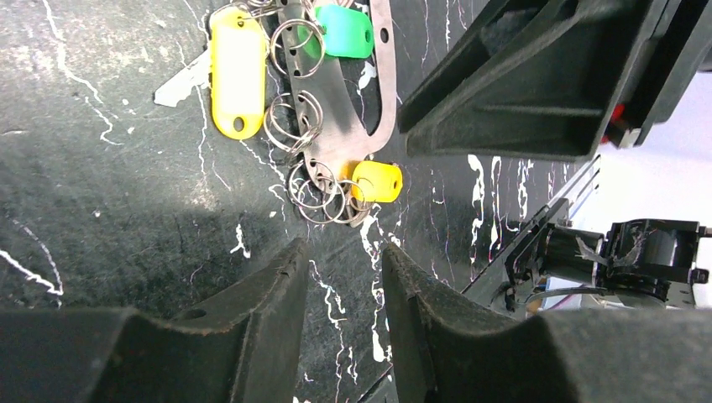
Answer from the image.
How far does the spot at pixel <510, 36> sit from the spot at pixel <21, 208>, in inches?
Best guess: 7.6in.

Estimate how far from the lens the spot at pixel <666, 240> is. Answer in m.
0.346m.

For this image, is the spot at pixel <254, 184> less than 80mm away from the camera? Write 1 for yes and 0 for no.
0

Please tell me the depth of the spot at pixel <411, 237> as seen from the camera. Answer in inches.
I'd say 9.8in.

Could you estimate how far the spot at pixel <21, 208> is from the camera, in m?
Around 0.104m.

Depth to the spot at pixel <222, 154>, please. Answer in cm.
14.5cm, roughly.

